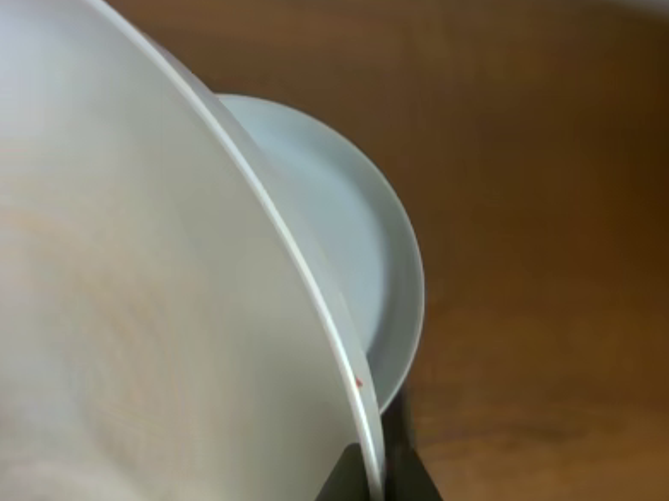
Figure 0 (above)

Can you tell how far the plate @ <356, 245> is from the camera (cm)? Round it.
Approximately 32cm.
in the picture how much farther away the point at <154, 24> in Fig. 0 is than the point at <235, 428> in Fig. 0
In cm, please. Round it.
Close to 24cm.
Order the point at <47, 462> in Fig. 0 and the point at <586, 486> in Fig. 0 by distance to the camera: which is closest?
The closer one is the point at <47, 462> in Fig. 0.
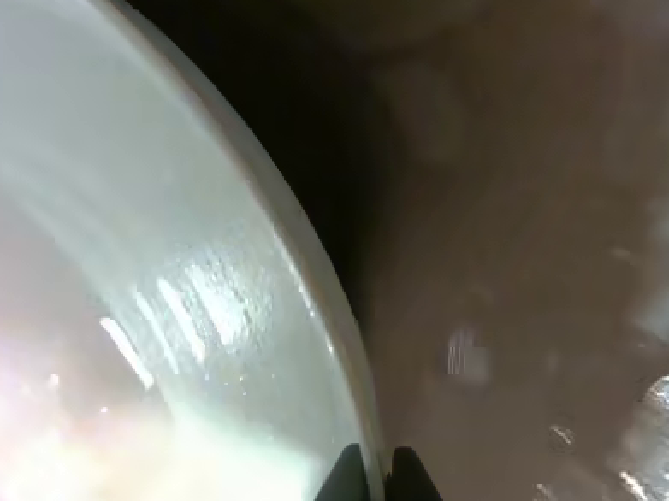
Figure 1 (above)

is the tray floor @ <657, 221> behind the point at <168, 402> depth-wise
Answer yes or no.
No.
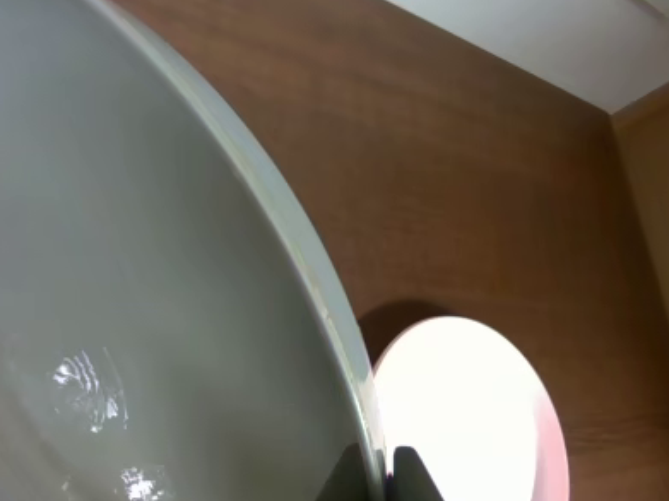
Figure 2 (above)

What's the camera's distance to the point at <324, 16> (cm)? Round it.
The depth is 48cm.
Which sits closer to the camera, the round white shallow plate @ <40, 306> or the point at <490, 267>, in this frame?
The round white shallow plate @ <40, 306> is closer to the camera.
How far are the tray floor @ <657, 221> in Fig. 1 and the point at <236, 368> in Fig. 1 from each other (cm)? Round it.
Somewhere around 8cm.
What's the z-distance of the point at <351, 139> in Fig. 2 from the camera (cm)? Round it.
I'd say 44cm.
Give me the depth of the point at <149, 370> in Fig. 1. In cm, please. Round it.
Close to 12cm.
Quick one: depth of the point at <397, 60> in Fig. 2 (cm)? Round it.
Looks like 51cm.
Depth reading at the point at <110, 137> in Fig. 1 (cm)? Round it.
Approximately 10cm.
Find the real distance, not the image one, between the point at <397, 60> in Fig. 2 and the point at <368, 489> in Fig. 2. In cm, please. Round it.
Roughly 48cm in a straight line.
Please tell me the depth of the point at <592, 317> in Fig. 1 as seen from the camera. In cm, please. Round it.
10cm or so.
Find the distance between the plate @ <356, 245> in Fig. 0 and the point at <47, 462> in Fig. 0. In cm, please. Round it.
About 20cm.
